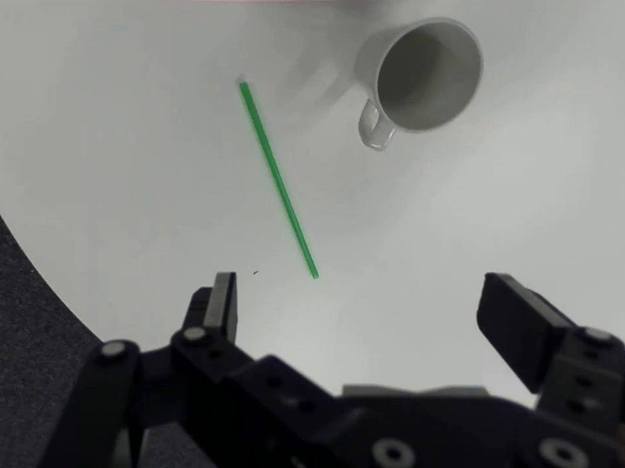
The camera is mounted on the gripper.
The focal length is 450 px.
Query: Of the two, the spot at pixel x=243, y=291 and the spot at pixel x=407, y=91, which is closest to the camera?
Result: spot at pixel x=407, y=91
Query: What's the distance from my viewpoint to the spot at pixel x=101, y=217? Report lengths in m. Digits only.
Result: 0.474
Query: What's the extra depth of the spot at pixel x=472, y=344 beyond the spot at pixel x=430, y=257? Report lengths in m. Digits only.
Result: 0.088
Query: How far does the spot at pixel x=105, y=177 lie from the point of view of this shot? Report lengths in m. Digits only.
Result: 0.454
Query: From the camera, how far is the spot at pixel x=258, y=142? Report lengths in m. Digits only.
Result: 0.467
